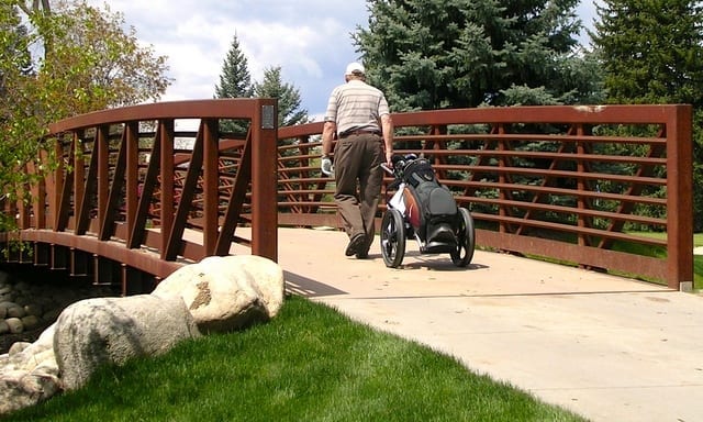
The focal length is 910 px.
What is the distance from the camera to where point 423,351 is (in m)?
5.03

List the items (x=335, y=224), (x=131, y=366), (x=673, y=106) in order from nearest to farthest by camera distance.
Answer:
(x=131, y=366) < (x=673, y=106) < (x=335, y=224)

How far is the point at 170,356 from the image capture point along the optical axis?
540cm

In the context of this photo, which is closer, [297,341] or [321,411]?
[321,411]

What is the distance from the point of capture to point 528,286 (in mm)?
7824

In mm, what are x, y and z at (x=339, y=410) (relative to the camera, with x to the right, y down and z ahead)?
(-55, 944, 4312)

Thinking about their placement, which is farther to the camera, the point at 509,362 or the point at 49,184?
the point at 49,184

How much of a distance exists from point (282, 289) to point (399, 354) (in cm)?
154

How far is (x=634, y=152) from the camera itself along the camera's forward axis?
41500 mm

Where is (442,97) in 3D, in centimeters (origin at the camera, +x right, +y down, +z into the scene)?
(168, -211, 1694)

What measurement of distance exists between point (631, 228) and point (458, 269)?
28855mm

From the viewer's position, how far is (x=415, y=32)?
1620 cm

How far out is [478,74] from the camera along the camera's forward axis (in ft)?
52.4

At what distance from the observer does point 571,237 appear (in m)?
16.5

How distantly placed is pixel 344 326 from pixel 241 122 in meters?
26.2

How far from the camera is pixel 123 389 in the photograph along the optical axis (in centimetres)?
504

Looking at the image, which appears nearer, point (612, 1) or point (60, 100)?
point (60, 100)

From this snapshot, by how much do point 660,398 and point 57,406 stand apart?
3221 millimetres

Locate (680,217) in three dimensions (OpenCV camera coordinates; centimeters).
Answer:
(282, 5, 782)

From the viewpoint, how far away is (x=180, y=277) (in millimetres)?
6047

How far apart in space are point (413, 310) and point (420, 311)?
0.06 meters

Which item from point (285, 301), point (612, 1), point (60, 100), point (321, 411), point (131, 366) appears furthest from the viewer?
point (612, 1)

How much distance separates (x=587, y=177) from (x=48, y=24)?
5412 mm
